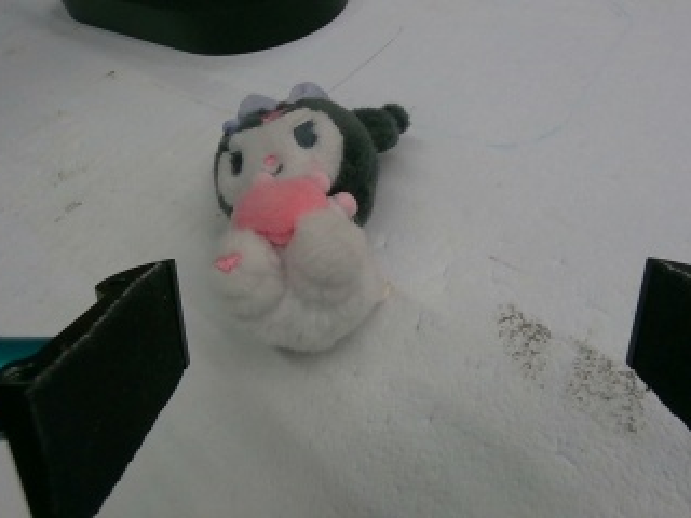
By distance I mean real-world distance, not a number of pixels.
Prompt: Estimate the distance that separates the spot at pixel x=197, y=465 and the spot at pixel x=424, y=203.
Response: 13.6 centimeters.

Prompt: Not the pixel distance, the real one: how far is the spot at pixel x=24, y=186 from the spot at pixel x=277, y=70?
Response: 16.3 centimeters.

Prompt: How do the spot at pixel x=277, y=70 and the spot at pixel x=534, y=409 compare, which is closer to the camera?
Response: The spot at pixel x=534, y=409.

